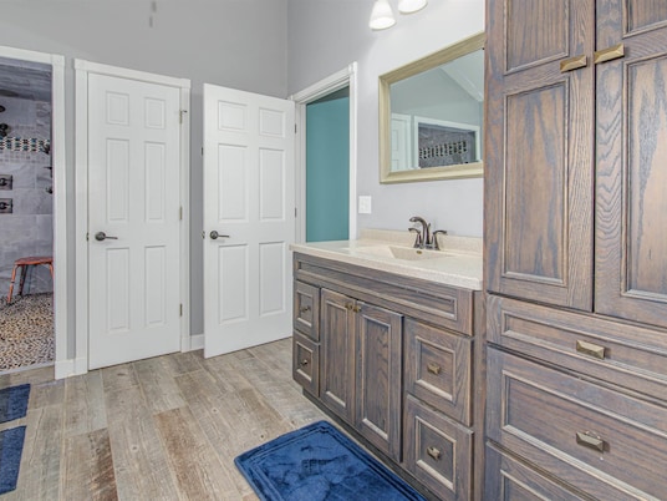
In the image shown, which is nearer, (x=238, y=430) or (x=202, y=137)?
(x=238, y=430)

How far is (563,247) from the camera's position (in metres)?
1.12

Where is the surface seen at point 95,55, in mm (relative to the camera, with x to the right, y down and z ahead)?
(-1695, -1384, 2793)

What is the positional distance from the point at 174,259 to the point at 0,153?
3785 mm

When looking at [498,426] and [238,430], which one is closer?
[498,426]

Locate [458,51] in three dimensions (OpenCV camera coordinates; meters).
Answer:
(0.63, -1.00, 2.05)

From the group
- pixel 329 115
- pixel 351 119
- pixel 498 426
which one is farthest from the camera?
pixel 329 115

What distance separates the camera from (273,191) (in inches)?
134

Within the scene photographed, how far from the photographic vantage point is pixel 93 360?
9.29 ft

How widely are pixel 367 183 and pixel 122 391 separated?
2.08 metres

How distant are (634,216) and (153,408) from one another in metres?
2.41

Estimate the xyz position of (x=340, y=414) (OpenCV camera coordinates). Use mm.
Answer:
(31, 806, 1982)

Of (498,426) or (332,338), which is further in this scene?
(332,338)

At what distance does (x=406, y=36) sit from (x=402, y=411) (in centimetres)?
203

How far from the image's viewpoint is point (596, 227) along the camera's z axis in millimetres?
1056

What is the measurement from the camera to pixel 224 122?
311cm

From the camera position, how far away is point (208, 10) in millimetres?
3256

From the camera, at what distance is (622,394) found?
1015 mm

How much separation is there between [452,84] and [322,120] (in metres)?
2.21

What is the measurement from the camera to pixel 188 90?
123 inches

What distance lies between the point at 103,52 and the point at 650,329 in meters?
3.42

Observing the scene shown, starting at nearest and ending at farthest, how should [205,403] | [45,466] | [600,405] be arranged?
[600,405] → [45,466] → [205,403]

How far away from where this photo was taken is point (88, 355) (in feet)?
9.23
